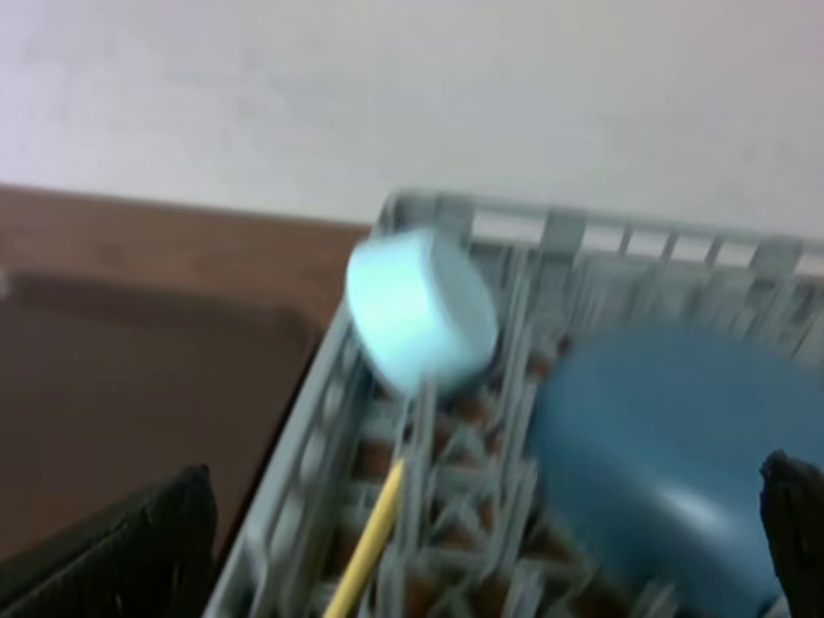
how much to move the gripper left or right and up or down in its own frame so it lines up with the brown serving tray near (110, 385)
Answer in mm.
left: 260 millimeters / down: 141 millimeters
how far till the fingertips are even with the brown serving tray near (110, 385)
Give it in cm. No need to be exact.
26 centimeters
